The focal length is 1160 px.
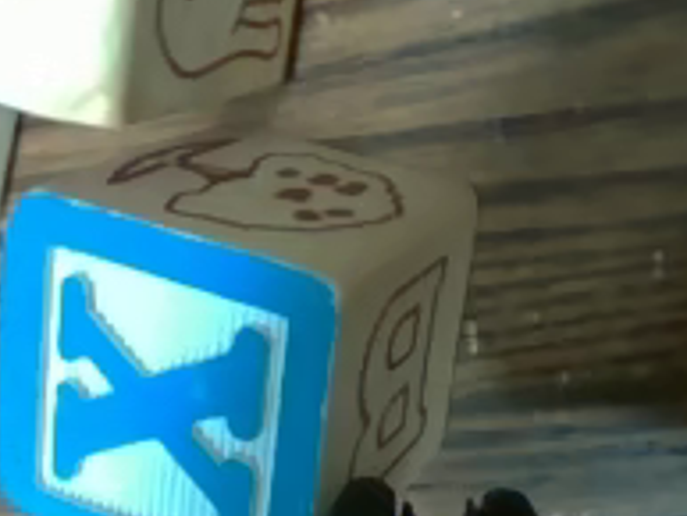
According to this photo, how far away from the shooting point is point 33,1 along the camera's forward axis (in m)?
0.09

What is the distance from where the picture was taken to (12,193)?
5.46 inches

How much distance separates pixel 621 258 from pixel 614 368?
0.01m

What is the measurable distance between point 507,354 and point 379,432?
0.072 feet

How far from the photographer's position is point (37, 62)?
9.3 cm

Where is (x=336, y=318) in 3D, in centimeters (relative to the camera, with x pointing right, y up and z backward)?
(0.0, -0.4, -8.6)

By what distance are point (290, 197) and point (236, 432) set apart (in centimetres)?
2.1

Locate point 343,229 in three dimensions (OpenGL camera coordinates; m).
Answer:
(0.000, 0.002, -0.096)

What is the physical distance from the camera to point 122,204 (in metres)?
0.09

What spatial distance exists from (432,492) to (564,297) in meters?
0.03

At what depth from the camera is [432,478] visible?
0.12 metres

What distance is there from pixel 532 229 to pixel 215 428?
0.04m

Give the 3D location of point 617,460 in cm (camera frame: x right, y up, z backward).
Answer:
(2.7, -2.0, -11.4)

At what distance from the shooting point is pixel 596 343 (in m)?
0.11

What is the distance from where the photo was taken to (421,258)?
3.93 inches

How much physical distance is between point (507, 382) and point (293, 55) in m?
0.04

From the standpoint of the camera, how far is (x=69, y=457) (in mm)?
98

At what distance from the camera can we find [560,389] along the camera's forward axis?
0.11 metres
